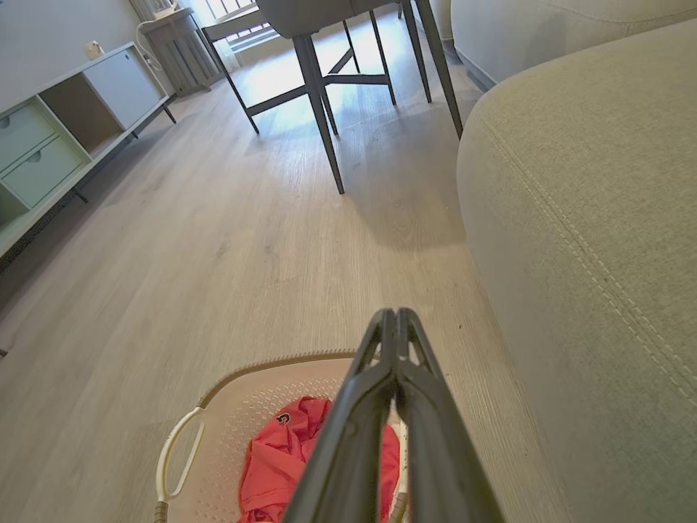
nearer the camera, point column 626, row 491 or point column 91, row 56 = point column 626, row 491
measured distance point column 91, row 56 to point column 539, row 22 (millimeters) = 2733
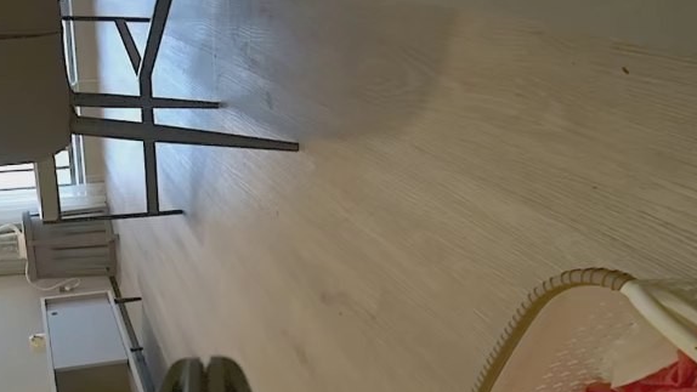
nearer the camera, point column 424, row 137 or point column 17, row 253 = point column 424, row 137
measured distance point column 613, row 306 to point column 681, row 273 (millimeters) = 118
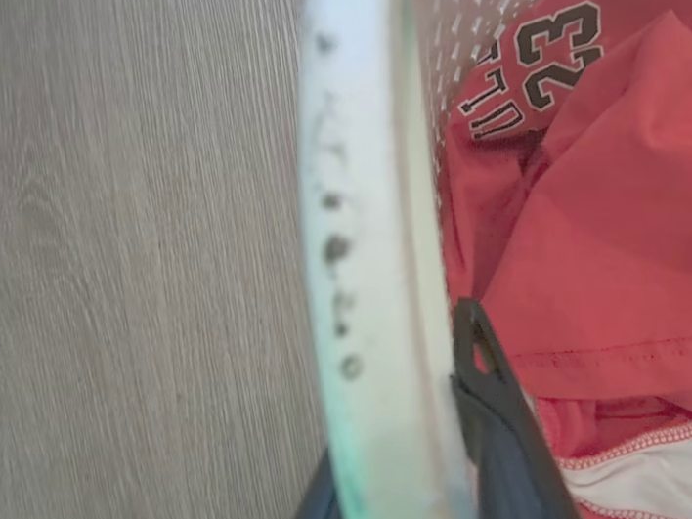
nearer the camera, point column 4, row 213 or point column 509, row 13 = point column 509, row 13
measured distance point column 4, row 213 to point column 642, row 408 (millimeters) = 417
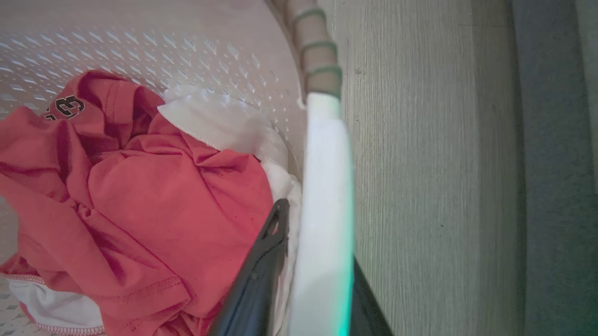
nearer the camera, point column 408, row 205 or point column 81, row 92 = point column 81, row 92
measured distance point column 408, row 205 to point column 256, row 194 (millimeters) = 139
